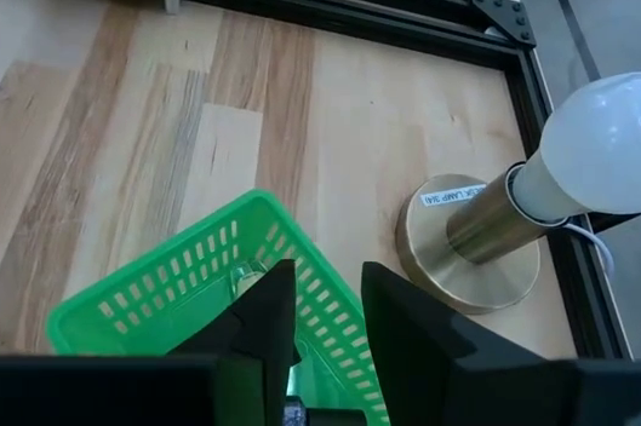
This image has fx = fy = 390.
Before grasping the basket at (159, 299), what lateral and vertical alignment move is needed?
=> Left 7.7 cm and down 5.7 cm.
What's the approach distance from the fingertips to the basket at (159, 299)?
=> 7.5 cm.
